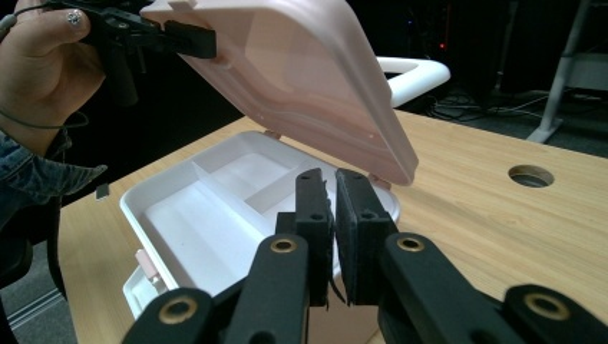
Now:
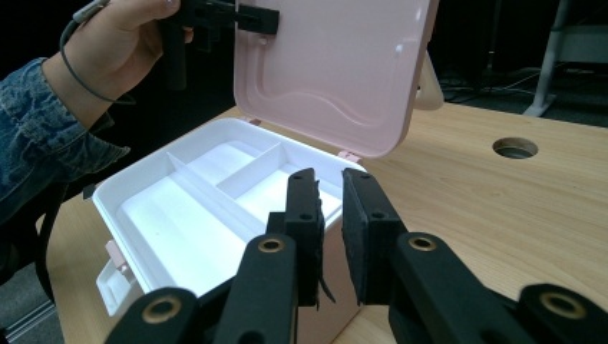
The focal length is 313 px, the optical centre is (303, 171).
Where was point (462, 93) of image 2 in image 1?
[469, 112]
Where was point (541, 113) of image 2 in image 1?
[547, 137]
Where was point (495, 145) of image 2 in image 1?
[510, 171]
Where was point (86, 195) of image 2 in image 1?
[99, 195]
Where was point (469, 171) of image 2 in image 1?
[485, 196]
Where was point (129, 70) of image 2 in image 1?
moved
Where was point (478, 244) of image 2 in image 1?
[494, 271]
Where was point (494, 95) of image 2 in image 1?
[500, 115]
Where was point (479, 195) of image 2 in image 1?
[495, 222]
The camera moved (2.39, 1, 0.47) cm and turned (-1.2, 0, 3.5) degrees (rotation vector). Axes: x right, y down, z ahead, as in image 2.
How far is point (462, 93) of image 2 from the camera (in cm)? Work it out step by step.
In image 1: (469, 112)
Lens distortion: small
Without the rotation = (469, 112) rotated by (1.2, 0, -3.5) degrees = (466, 95)
Shift in x = 466 - 462 = 4 px, too small to triangulate
Depth by eye ~ 183.7 cm
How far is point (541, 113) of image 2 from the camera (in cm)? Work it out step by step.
In image 1: (547, 137)
Lens distortion: small
Without the rotation = (547, 137) rotated by (1.2, 0, -3.5) degrees = (545, 115)
Shift in x = 545 - 541 = 4 px, too small to triangulate
Depth by eye ~ 150.1 cm
